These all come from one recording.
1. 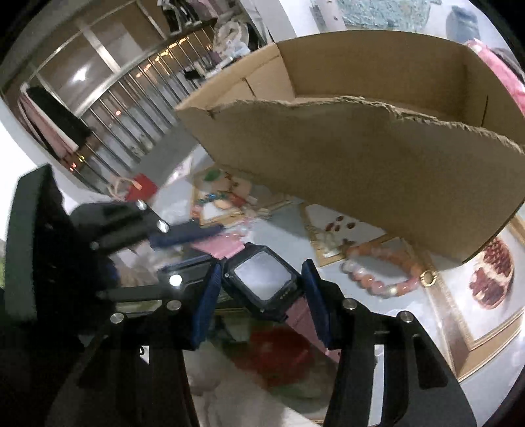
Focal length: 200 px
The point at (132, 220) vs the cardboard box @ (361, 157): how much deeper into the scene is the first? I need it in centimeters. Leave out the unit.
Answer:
3.8
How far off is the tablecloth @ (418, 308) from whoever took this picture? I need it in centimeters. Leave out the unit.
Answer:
10.2
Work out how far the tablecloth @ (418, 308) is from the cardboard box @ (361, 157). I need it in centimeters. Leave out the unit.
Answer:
11.6
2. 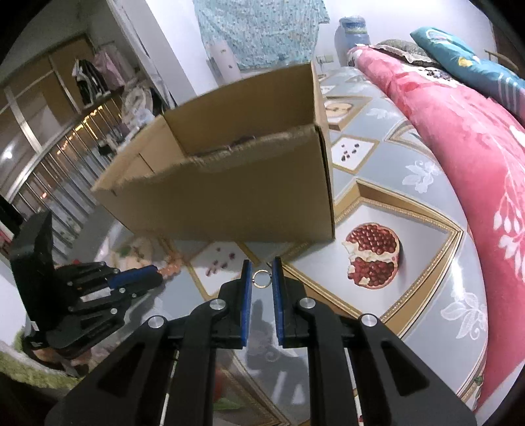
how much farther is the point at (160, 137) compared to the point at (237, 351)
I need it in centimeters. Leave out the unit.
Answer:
19.4
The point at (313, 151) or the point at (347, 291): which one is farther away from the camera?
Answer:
point at (347, 291)
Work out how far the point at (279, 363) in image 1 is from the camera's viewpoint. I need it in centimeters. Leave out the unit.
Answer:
12.7
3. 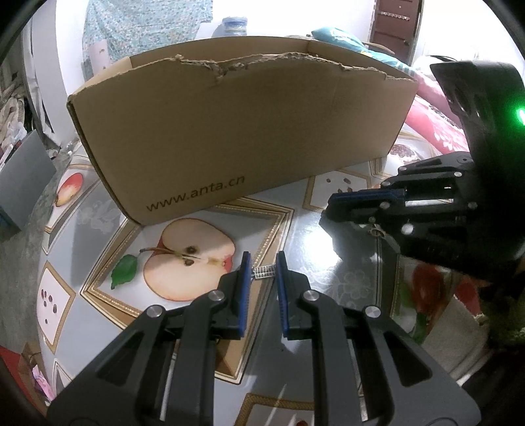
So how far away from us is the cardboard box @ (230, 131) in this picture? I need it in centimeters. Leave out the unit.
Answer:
11.3
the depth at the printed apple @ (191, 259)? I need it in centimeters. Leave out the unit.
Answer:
13.1
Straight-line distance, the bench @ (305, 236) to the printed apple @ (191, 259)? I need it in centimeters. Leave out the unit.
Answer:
8.5
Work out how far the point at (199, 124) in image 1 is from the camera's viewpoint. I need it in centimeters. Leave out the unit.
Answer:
19.2
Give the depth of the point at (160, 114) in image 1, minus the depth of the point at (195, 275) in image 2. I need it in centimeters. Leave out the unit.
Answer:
187.9
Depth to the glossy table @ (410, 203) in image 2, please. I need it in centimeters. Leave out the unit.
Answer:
15.2
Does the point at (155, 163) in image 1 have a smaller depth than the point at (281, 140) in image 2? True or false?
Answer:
False.
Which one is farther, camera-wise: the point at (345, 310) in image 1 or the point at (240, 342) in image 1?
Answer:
point at (240, 342) in image 1
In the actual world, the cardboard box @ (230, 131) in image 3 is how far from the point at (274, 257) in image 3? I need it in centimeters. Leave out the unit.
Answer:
8.7
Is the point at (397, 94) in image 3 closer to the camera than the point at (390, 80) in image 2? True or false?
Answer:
True.
